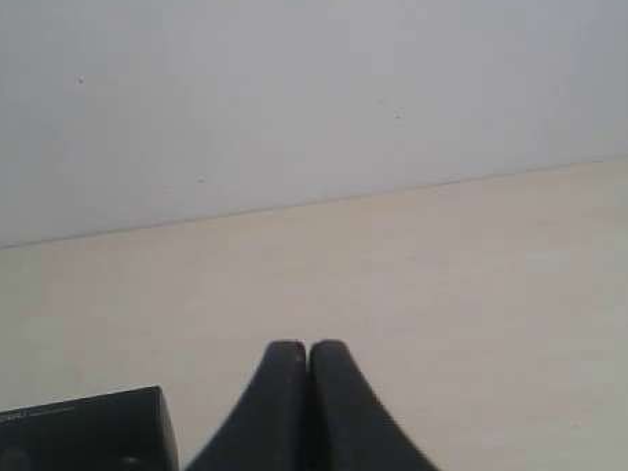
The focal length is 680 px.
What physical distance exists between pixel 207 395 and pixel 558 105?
0.447m

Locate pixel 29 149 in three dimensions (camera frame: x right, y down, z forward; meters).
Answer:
(-0.280, -0.085, 0.664)

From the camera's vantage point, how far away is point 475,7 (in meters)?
0.622

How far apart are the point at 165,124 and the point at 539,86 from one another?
1.204ft

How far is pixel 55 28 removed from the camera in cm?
60.9

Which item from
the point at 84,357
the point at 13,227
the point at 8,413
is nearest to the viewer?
the point at 8,413

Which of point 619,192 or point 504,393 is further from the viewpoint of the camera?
point 619,192

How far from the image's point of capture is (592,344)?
460mm

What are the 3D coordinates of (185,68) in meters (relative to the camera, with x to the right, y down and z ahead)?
(-0.122, -0.158, 0.633)

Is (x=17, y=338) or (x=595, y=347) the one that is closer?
(x=595, y=347)

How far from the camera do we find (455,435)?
403 millimetres

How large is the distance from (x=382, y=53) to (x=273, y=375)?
1.883 feet

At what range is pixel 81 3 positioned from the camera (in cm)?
60.0

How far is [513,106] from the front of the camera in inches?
26.44

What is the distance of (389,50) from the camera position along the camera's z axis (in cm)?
63.7

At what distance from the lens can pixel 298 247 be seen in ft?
2.079

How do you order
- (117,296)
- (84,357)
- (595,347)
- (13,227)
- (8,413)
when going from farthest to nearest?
(13,227) > (117,296) > (84,357) > (595,347) > (8,413)

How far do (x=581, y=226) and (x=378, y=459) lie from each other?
0.567 m

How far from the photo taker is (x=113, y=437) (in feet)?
1.103

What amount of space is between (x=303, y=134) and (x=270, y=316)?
21.4 centimetres

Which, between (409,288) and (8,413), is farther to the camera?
(409,288)

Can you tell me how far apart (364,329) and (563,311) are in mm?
143

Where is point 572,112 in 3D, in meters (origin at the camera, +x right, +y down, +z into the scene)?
(0.257, -0.123, 0.679)
